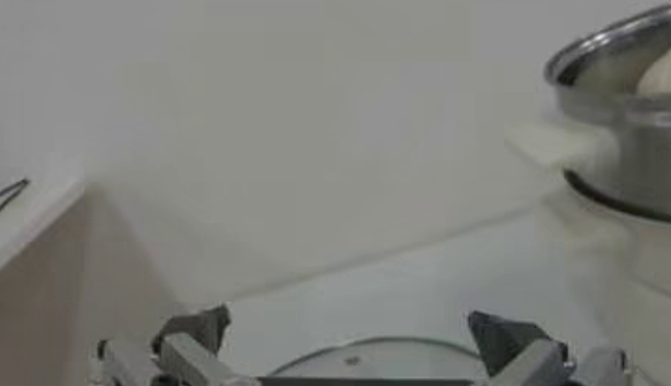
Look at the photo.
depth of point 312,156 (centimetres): 71
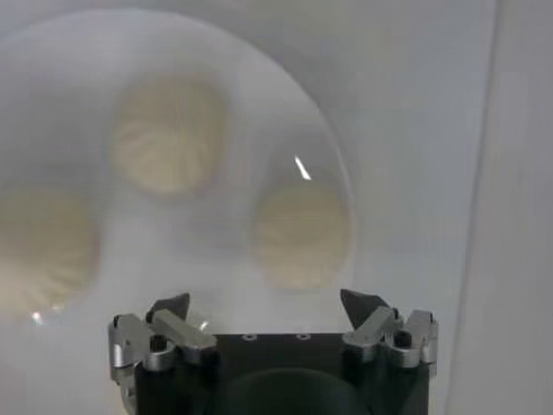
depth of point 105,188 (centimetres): 26
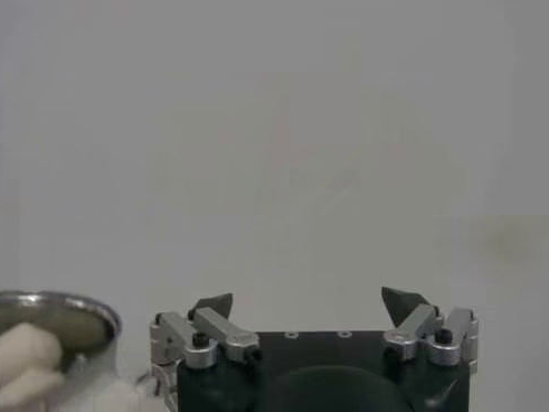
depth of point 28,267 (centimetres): 71
